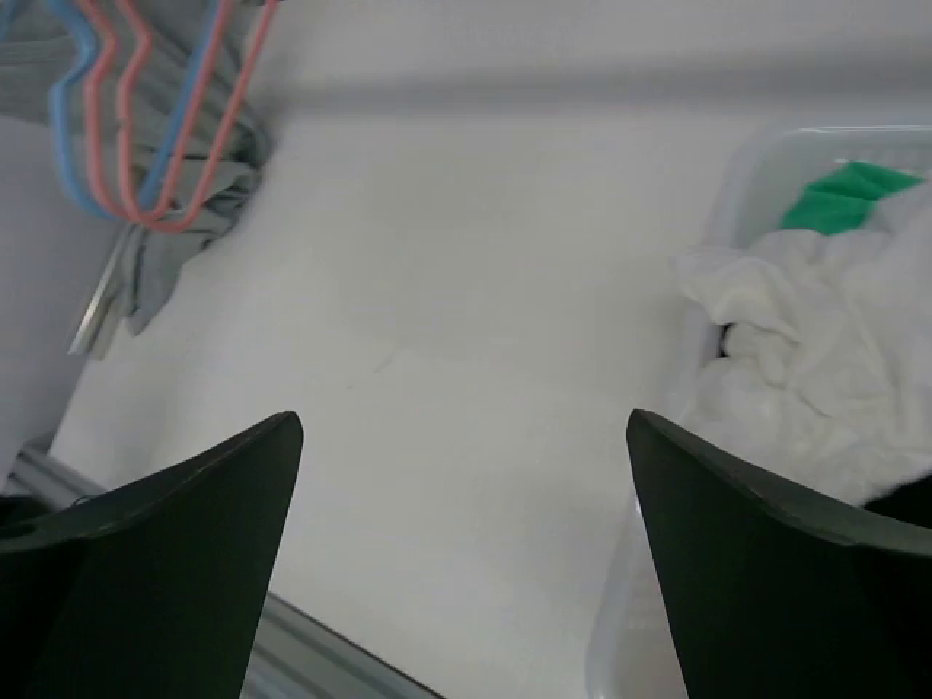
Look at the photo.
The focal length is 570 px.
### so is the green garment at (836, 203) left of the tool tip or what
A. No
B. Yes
A. No

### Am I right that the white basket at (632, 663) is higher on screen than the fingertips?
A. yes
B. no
B. no

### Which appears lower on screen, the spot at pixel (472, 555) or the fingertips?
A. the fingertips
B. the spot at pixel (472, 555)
B. the spot at pixel (472, 555)

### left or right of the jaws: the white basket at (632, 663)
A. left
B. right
B. right

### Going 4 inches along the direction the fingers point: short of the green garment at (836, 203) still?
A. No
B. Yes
B. Yes

